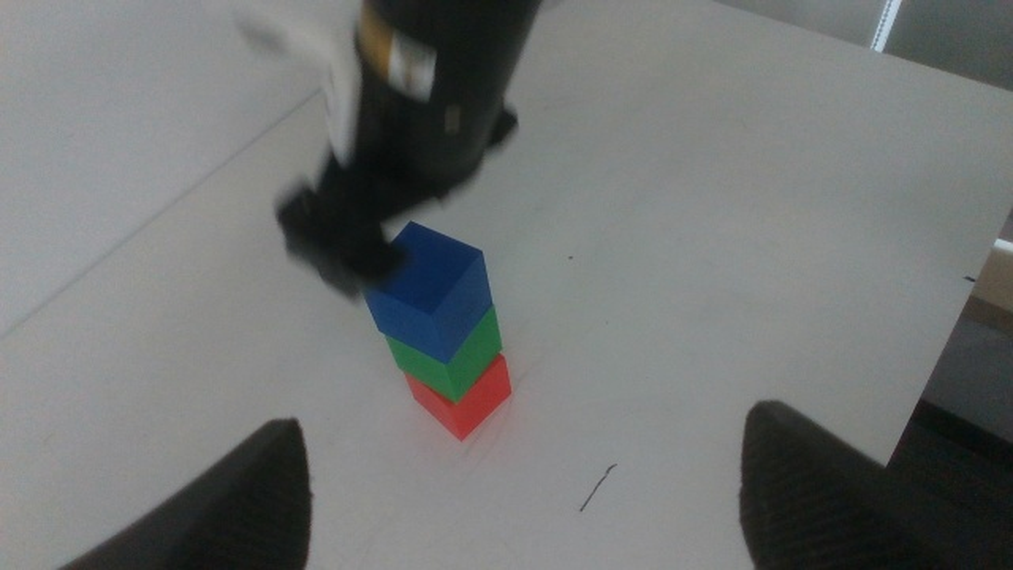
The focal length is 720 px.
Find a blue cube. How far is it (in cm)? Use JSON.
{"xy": [431, 303], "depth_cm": 36.6}
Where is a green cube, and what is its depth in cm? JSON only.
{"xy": [448, 377], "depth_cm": 41.6}
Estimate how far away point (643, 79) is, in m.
0.737
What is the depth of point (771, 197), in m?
0.601
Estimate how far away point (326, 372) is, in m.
0.555
